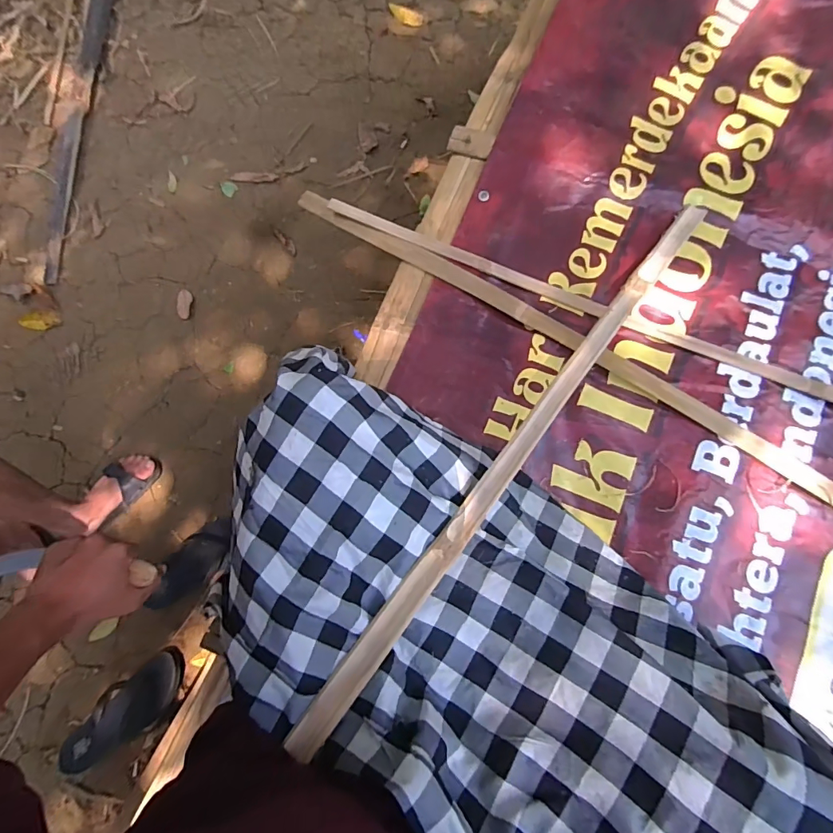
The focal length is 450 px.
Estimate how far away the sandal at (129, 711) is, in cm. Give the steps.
Opposite edges: (58, 760), (185, 668)
Actual span ≈ 34.3 cm
Span in pixels = √((185 - 58)² + (760 - 668)²) = 157 px
Distance = focal length × actual span / span in pixels = 450 × 34.3 / 157 = 98.3 cm
